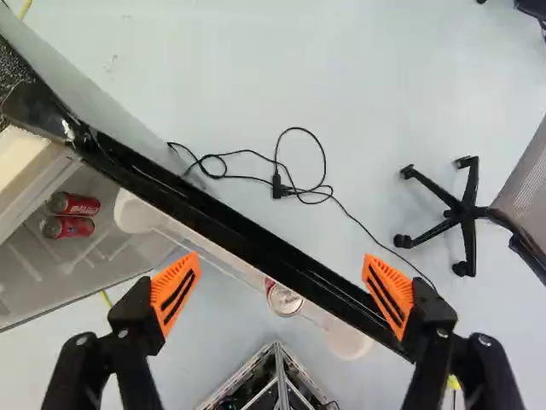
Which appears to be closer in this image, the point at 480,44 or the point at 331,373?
the point at 331,373

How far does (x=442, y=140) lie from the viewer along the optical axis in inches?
45.03

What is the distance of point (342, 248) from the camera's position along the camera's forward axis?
3.467 ft

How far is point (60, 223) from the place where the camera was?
1.570 feet

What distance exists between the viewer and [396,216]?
1093 mm

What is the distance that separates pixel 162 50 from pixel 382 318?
4.731 ft

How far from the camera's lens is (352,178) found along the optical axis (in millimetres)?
1079

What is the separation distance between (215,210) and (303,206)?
2.768 ft

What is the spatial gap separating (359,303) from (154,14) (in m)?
1.60

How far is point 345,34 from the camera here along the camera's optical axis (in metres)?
1.12

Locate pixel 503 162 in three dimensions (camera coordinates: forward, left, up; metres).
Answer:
(1.182, -1.336, 0.311)

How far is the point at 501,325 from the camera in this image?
1115mm

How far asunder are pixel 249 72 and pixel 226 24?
0.30 meters

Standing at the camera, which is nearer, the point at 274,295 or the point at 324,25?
the point at 274,295

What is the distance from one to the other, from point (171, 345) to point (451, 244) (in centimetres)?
153.3

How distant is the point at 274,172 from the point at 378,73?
0.82 m

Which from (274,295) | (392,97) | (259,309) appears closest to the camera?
(274,295)

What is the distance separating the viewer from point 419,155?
1.12 meters

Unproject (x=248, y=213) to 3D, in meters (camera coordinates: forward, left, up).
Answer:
(1.023, 0.163, 0.002)

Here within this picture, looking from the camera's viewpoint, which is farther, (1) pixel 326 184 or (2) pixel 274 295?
(1) pixel 326 184

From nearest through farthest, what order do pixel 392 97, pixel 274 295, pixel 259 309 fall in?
pixel 274 295 < pixel 259 309 < pixel 392 97

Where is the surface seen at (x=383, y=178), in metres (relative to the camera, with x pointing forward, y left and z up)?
(1.096, -0.552, 0.191)

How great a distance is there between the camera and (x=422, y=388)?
81 millimetres
